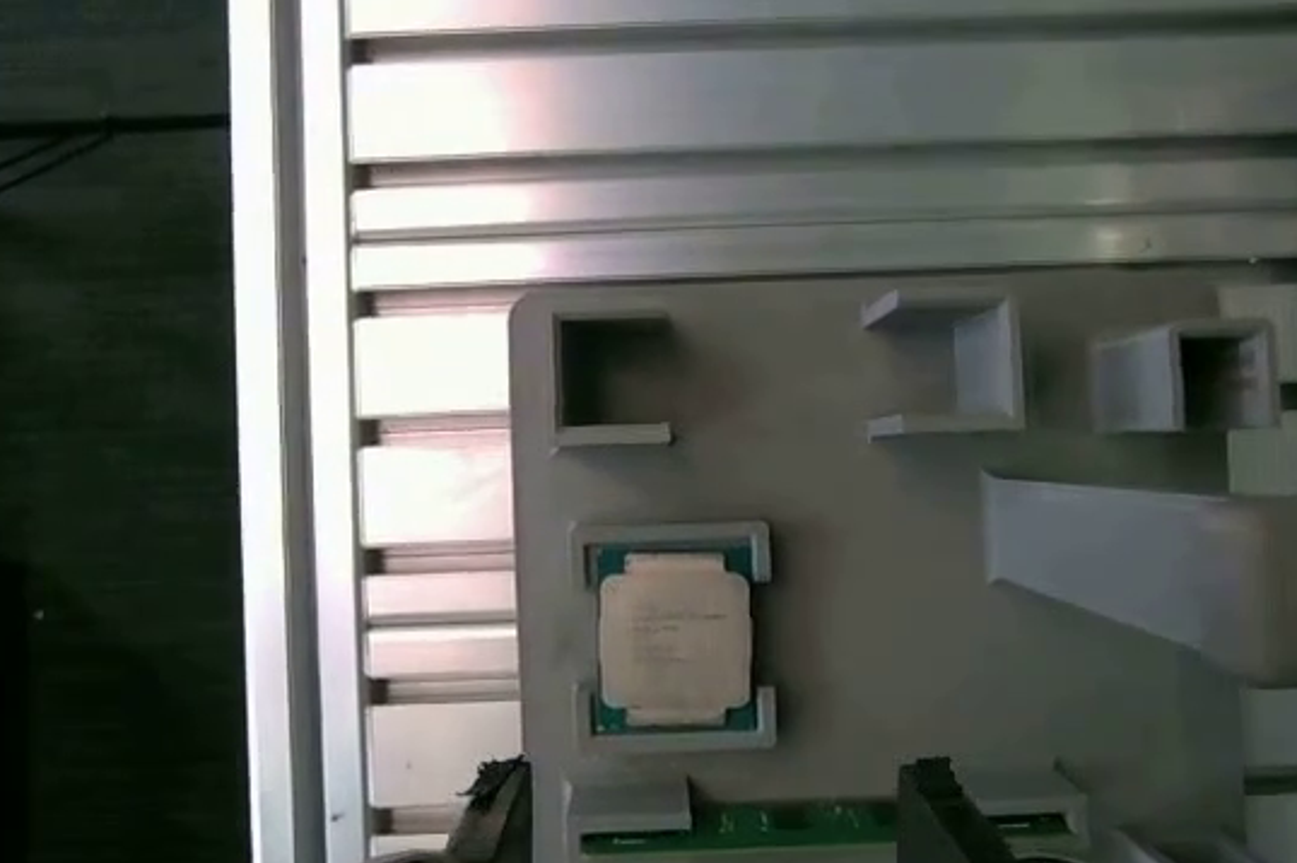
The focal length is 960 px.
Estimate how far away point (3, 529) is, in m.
1.121
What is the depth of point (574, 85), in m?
0.299
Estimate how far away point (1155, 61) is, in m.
0.300
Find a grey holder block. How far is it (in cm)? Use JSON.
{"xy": [1290, 591], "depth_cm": 14.9}
